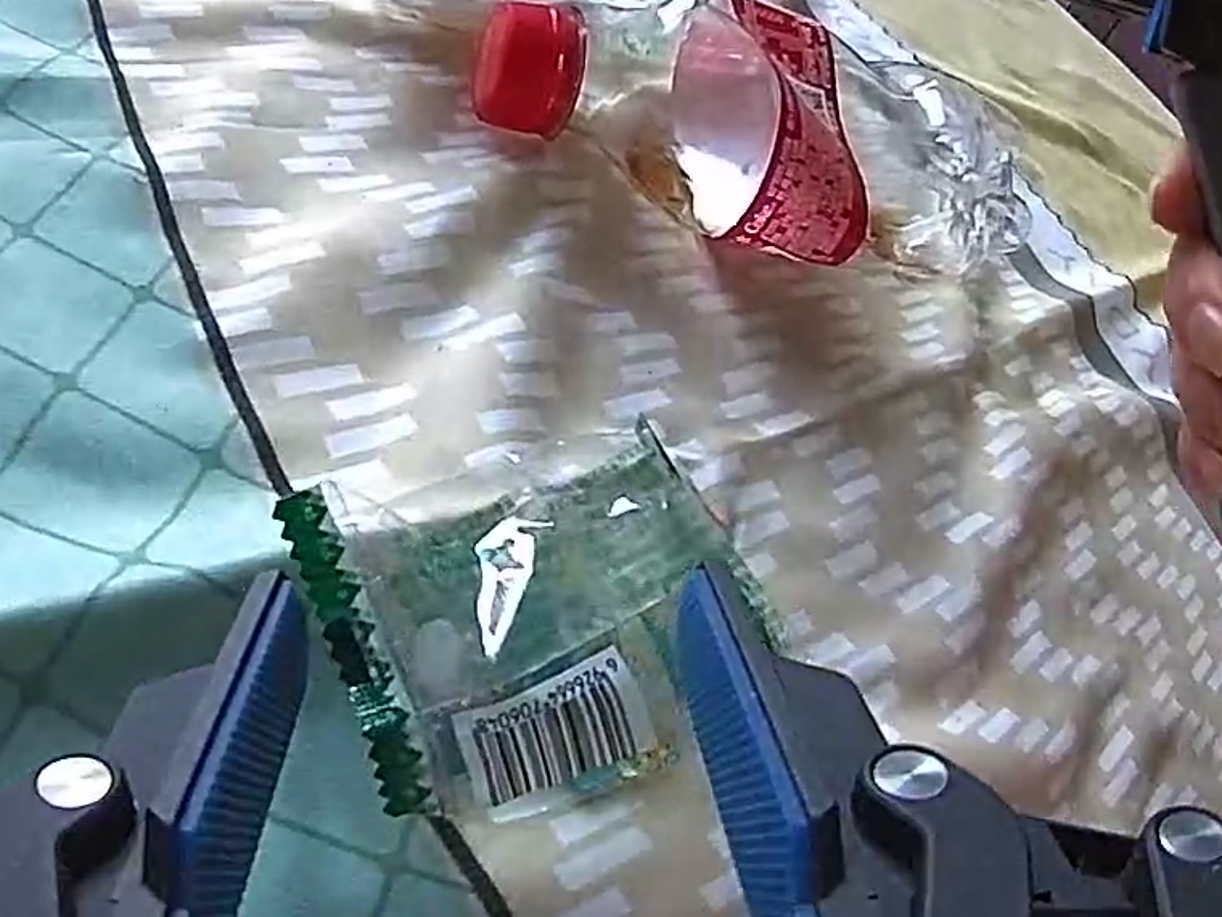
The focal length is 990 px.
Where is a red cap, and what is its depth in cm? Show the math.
Position in the image: (528, 71)
Edges: (516, 132), (542, 1)
Apparent span = sqrt((542 - 516)**2 + (132 - 1)**2) = 134 px
Actual span ~ 3.1 cm
Distance from the camera = focal length * actual span / apparent span = 990 * 3.1 / 134 = 22.9 cm
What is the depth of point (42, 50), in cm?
19.8
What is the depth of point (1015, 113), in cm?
41.5
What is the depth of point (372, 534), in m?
0.144
